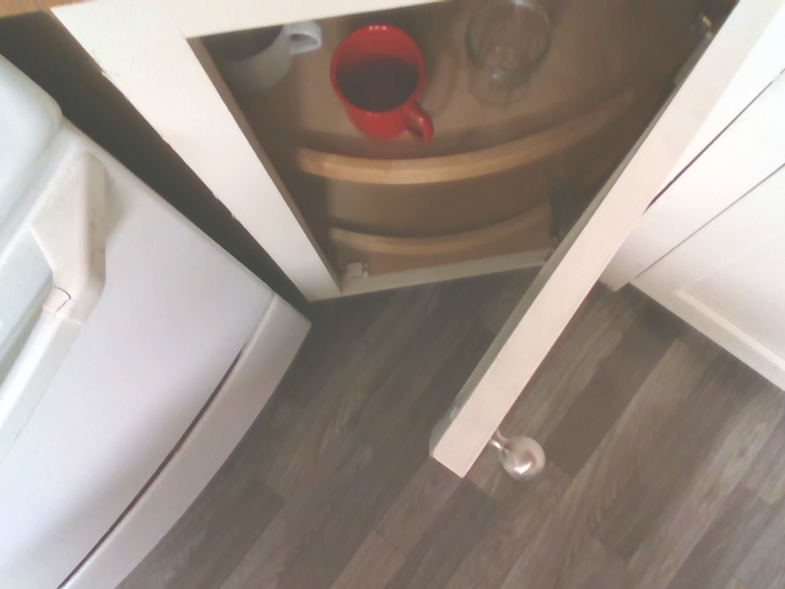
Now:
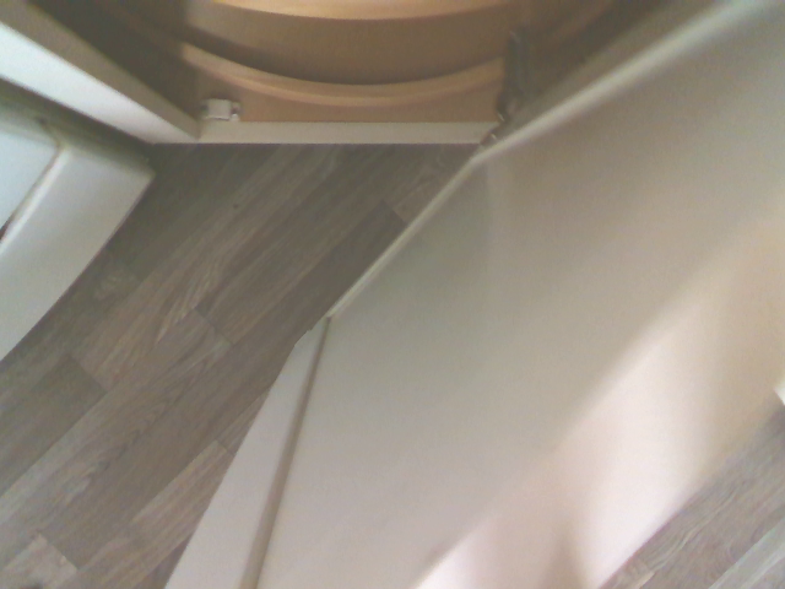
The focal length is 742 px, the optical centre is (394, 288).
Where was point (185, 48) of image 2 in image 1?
[332, 230]
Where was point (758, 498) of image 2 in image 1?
out of view
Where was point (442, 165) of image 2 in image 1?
[517, 288]
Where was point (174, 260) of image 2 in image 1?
[327, 389]
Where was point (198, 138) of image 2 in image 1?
[341, 292]
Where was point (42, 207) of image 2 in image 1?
[261, 337]
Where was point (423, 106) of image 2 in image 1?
[498, 243]
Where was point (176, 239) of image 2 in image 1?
[326, 373]
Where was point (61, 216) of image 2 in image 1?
[268, 346]
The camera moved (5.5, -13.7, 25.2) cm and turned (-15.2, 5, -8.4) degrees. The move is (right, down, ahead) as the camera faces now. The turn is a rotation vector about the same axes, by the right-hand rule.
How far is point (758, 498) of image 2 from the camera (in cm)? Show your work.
Same point in image 1: out of view, so can't triangulate
Depth ≈ 92.8 cm
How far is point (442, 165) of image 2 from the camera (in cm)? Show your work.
Same point in image 1: (517, 288)
Lens distortion: small
With the camera's turn undone = (517, 288) rotated by (15.2, -5, 8.4) degrees = (467, 102)
Disparity in y = 102 − 165 = -63 px
Pixels from centre = 102 − 288 = -186 px
Depth = (focal length × move down − pixels from centre × move ahead) ÷ disparity = (742 × (-13.7) − (-186) × 25.2) ÷ (-63) = (-10165.4 − (-4687.2)) ÷ (-63) = -5478.2 ÷ (-63) = 87.0 cm
